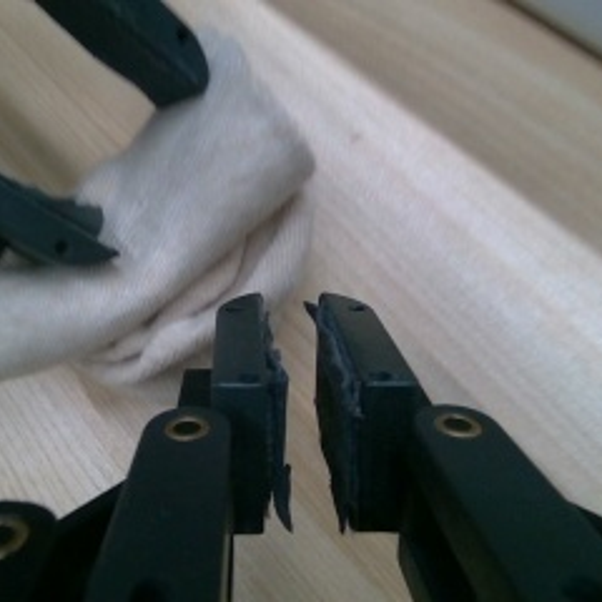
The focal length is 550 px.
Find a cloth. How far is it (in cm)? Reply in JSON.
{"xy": [206, 229], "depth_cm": 11.0}
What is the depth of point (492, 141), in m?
0.145
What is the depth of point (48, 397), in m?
0.139
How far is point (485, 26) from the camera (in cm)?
15.6
